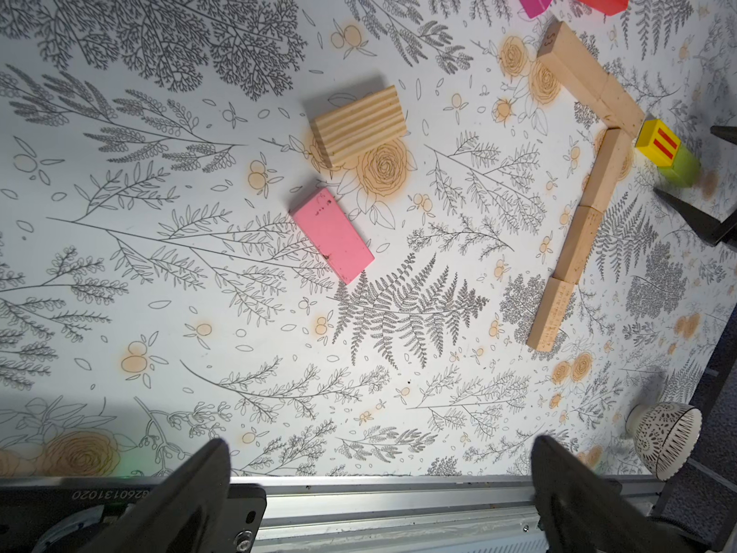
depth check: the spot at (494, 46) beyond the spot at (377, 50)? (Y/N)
Y
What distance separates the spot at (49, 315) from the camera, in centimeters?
roughly 18 cm
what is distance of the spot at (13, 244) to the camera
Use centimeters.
roughly 16 cm
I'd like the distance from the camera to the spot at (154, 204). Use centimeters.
roughly 18 cm
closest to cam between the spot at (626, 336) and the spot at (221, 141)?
the spot at (221, 141)
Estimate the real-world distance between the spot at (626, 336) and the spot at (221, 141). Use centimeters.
roughly 53 cm
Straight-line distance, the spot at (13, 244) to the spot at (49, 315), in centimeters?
roughly 4 cm
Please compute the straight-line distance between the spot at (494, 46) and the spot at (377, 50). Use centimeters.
roughly 10 cm
